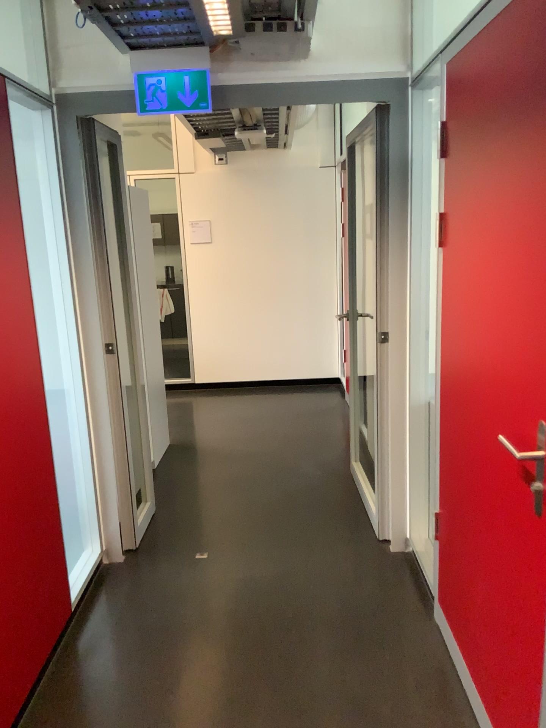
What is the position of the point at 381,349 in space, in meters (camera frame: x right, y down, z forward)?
(0.63, -0.04, 3.46)

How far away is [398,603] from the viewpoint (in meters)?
2.57

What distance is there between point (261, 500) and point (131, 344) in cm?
121

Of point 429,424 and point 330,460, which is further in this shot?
point 330,460

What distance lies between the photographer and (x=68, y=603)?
2.43 meters

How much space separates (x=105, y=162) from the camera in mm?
2770

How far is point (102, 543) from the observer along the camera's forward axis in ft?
9.55

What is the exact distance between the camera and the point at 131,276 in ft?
11.6

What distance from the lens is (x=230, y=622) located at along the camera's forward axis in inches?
97.6

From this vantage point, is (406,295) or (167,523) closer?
(406,295)

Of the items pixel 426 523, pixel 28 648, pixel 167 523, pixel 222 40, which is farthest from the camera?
pixel 167 523

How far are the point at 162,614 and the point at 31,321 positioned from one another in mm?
1345

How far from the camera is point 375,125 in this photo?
2686 millimetres

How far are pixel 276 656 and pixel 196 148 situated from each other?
12.4 feet

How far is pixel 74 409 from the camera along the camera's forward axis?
2.71m

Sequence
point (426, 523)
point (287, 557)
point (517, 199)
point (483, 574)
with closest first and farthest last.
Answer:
point (517, 199) → point (483, 574) → point (426, 523) → point (287, 557)

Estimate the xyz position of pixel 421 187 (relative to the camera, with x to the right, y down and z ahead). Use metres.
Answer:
(0.63, -0.71, 2.53)

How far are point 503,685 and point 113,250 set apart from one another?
2314 mm

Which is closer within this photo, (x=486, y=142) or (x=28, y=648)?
(x=486, y=142)

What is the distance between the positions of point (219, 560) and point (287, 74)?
2243 millimetres

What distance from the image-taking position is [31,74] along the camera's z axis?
2438 millimetres

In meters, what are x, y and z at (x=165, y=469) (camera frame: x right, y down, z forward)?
(-0.73, 0.77, 4.10)

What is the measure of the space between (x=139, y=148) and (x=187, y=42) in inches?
81.8
